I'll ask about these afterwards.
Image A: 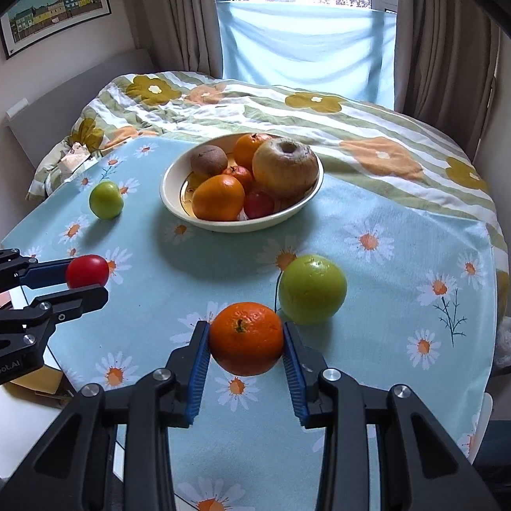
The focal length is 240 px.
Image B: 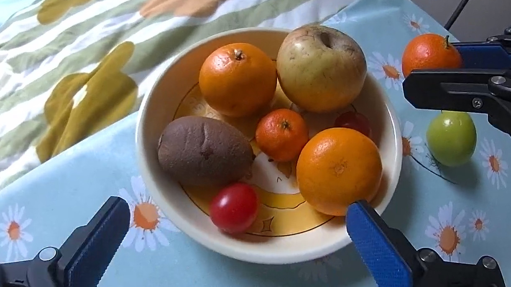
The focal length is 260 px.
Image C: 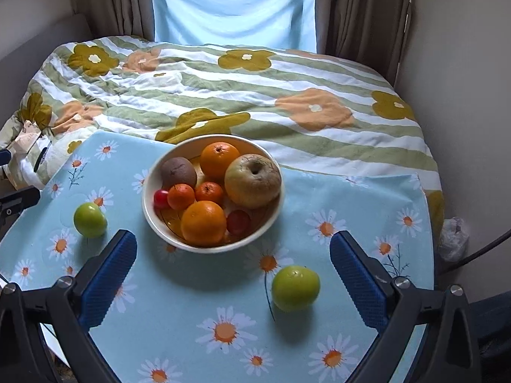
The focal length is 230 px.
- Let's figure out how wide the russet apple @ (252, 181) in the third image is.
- It measures about 2.8 inches.
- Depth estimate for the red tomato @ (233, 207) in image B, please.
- Looks like 5.8 inches.
